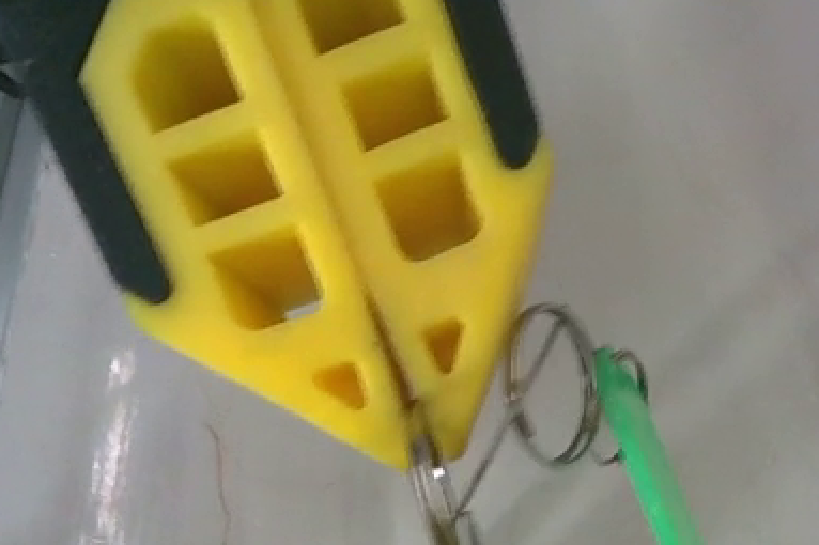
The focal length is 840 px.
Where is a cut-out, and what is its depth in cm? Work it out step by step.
Position in the image: (184, 84)
Edge pixels: (135, 91), (224, 55)
Size in the image = √((224 - 135)² + (91 - 55)²) = 96 px
Actual size ≈ 1.1 cm
Depth = focal length × actual size / size in the image = 840 × 1.1 / 96 = 9.6 cm
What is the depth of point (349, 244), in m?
0.094
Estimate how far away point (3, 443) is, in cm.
23.8
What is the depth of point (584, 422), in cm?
24.0
